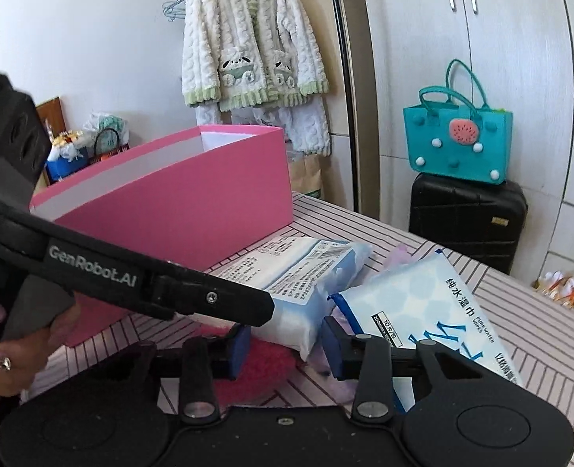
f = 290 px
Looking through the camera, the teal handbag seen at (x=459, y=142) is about 0.66 m away.
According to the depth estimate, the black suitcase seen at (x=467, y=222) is 0.70 m from the camera.
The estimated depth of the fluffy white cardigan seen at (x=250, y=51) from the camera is 0.92 m.
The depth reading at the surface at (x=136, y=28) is 1.11 m.
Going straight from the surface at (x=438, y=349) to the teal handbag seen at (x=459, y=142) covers 0.76 m.
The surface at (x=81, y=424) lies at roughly 0.04 m from the camera.
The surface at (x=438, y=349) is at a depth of 0.08 m.
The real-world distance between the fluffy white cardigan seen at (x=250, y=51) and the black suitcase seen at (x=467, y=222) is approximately 0.91 m.
